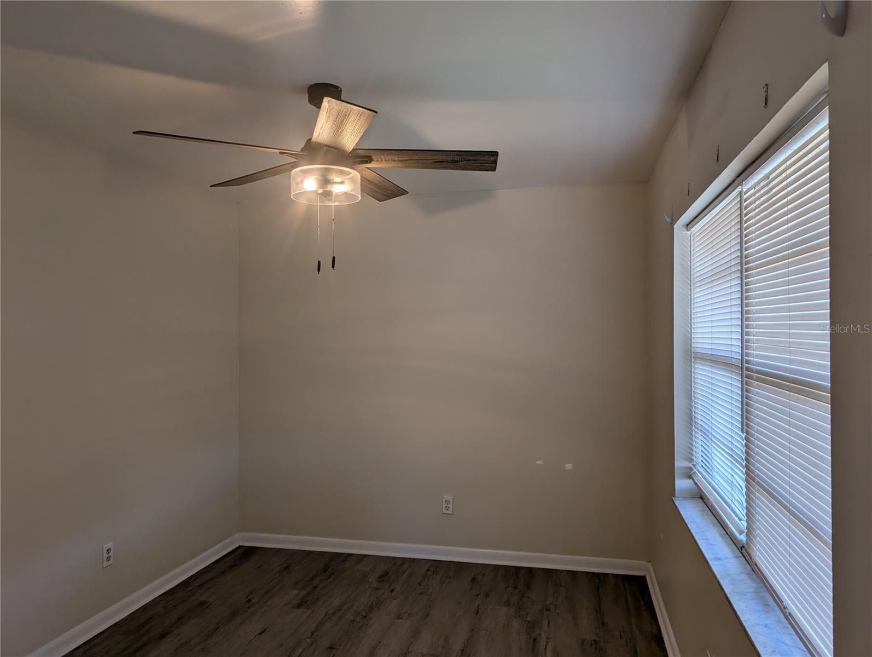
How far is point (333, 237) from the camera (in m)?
2.325
